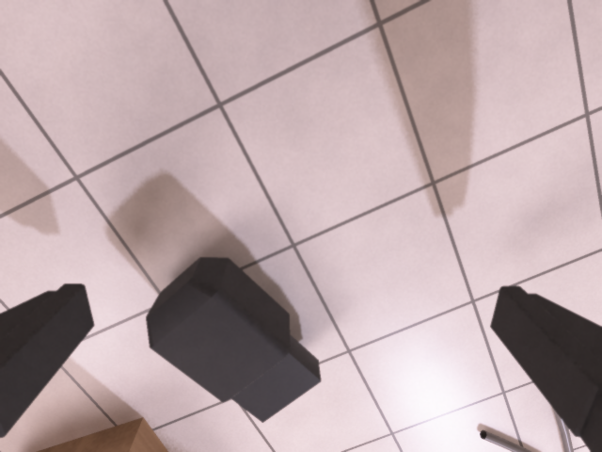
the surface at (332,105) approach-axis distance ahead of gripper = 1.8 centimetres.
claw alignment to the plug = Left: 1.6 centimetres and down: 0.7 centimetres.
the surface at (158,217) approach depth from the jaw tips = 1.6 centimetres.
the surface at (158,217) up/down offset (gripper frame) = Up: 1.8 centimetres.
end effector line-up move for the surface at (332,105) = Right: 1.0 centimetres and up: 4.8 centimetres.
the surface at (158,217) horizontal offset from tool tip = Left: 3.8 centimetres.
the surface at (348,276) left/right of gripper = Right.
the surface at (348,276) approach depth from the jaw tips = 1.8 centimetres.
